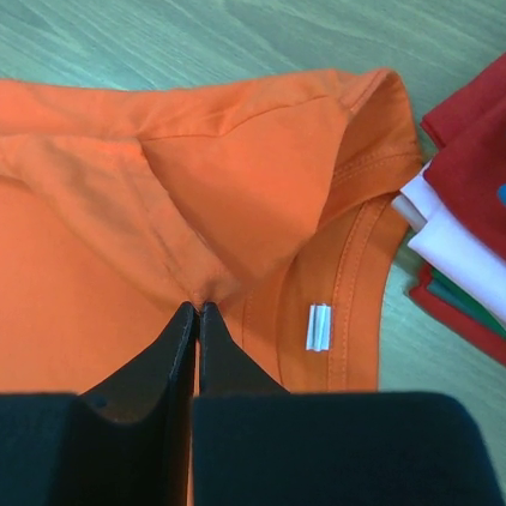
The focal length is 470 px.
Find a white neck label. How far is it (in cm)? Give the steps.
Position in the image: (318, 326)
Edge pixels: (318, 305), (318, 351)
Size in pixels = 351 - 305 = 46 px
Real size ≈ 2.7 cm
Distance from the camera = focal length × real size / size in pixels = 470 × 2.7 / 46 = 27.6 cm
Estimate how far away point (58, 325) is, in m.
0.306
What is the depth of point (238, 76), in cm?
29.1
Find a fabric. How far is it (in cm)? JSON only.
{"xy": [10, 236], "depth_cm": 31.3}
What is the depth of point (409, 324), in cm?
27.0
